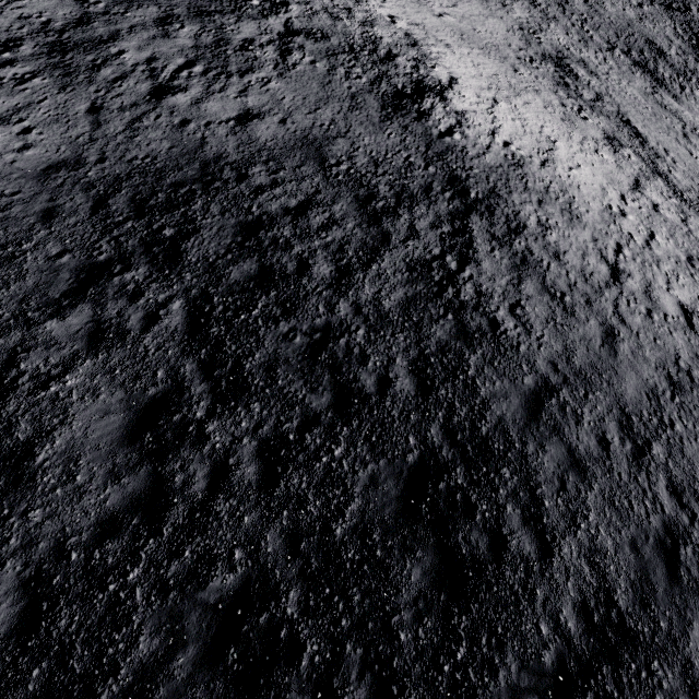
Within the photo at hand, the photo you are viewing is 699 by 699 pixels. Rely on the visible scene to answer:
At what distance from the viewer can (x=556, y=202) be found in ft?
50.1

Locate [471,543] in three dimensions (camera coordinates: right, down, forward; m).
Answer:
(2.48, 3.94, 7.11)

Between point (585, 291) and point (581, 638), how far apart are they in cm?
1015

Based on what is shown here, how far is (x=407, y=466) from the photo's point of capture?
7699mm

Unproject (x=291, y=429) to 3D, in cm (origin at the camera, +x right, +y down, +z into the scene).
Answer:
(-129, 177, 771)

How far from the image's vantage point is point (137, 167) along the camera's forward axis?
10648mm

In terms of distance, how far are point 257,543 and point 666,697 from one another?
26.2ft

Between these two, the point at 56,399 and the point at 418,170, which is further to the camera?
the point at 418,170

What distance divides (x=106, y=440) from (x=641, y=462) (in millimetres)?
12474

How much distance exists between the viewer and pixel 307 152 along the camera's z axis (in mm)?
12633

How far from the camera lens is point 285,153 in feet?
40.5

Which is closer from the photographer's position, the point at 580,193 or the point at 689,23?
the point at 580,193

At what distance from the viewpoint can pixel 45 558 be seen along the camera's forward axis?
5.96m

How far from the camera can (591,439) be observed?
8.91 meters

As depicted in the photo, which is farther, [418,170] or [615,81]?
[615,81]

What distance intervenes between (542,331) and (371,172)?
26.8 feet

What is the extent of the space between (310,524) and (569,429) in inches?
270

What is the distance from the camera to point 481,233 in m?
12.6

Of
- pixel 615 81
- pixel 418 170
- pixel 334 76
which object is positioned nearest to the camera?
pixel 418 170

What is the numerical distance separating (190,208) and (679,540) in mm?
15088

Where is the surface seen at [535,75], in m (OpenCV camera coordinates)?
(14.40, -21.16, 27.03)

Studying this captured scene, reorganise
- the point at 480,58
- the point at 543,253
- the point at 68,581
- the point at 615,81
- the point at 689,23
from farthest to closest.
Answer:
the point at 689,23, the point at 615,81, the point at 480,58, the point at 543,253, the point at 68,581

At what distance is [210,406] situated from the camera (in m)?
7.67
